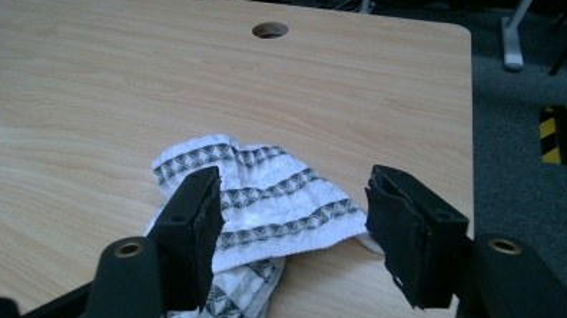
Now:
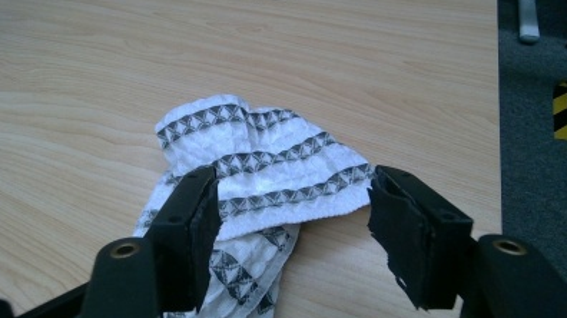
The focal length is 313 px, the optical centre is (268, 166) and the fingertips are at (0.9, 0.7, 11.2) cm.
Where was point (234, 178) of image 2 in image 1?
[224, 213]
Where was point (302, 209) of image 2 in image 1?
[287, 243]
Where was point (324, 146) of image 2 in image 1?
[308, 182]
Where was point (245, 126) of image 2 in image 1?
[235, 164]
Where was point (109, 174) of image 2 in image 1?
[108, 207]
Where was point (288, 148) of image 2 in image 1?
[275, 184]
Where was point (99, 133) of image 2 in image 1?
[99, 168]
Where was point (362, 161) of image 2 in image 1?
[344, 196]
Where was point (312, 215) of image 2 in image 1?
[296, 249]
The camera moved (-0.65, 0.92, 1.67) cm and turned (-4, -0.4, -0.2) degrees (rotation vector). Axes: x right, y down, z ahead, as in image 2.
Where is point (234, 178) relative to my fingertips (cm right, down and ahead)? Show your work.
Same point in image 1: (224, 213)
Lens distortion: small
With the camera's turn undone = (224, 213) rotated by (4, 0.4, 0.2) degrees = (226, 191)
Shift in y = 191 - 178 = 13 px
Pixels from centre = 191 - 166 = 25 px
Depth = (focal length * move down - pixels from centre * move ahead) / shift = (313 * 0.92 - 25 * 1.67) / 13 = (287.96 - 41.75) / 13 = 246.21 / 13 = 18.9 cm
Right of the camera = (x - centre x) * depth / focal length = (234 - 268) * 18.9 / 313 = -2.1 cm
Down from the camera = (y - centre y) * depth / focal length = (178 - 166) * 18.9 / 313 = 0.7 cm
From the fingertips = (right, down, depth) - fingertips = (-2.1, 0.7, 18.9) - (0.9, 0.7, 11.2) = (-3.0, 0.0, 7.7) cm
Would the fingertips close on that exact spot? no
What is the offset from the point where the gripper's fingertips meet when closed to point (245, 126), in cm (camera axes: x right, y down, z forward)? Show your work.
Same point in image 1: (235, 164)
Lens distortion: small
With the camera's turn undone = (235, 164) rotated by (4, 0.4, 0.2) degrees = (237, 142)
Shift in y = 142 - 126 = 16 px
Pixels from centre = 142 - 166 = -24 px
Depth = (focal length * move down - pixels from centre * move ahead) / shift = (313 * 0.92 - (-24) * 1.67) / 16 = (287.96 - (-40.08)) / 16 = 328.04 / 16 = 20.5 cm
Right of the camera = (x - centre x) * depth / focal length = (245 - 268) * 20.5 / 313 = -1.5 cm
Down from the camera = (y - centre y) * depth / focal length = (126 - 166) * 20.5 / 313 = -2.6 cm
From the fingertips = (right, down, depth) - fingertips = (-1.5, -2.6, 20.5) - (0.9, 0.7, 11.2) = (-2.4, -3.3, 9.3) cm
Would the fingertips close on that exact spot? no
